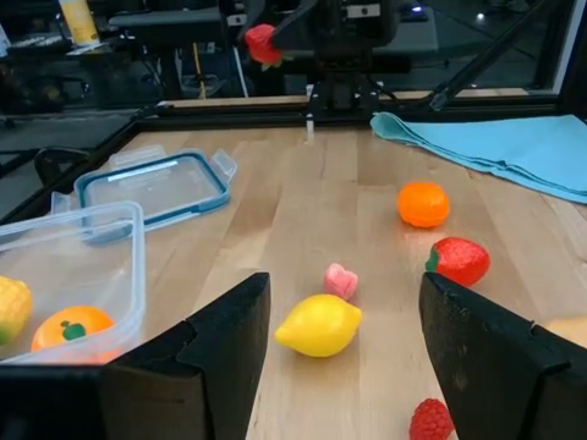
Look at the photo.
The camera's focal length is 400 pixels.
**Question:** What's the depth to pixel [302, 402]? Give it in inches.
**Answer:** 10.2 in.

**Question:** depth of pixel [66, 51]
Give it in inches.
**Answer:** 74.2 in.

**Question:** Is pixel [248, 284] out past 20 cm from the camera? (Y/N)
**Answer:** N.

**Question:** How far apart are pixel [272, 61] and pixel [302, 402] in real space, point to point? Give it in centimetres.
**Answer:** 28.6 cm.

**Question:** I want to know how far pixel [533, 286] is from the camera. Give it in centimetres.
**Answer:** 32.4 cm.

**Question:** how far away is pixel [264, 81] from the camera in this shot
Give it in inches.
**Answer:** 38.8 in.

